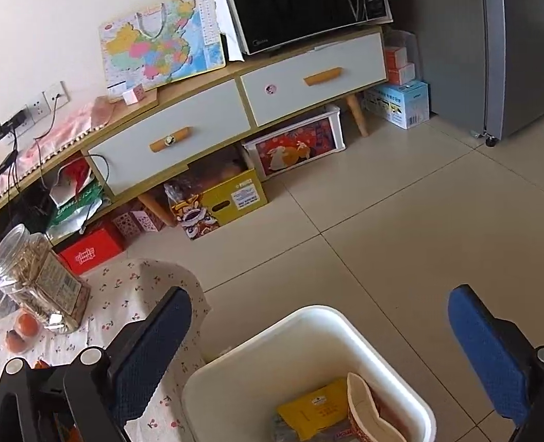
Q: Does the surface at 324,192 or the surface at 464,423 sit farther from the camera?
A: The surface at 324,192.
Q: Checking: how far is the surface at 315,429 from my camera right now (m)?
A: 0.398 m.
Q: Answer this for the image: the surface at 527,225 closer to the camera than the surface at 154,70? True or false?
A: True.
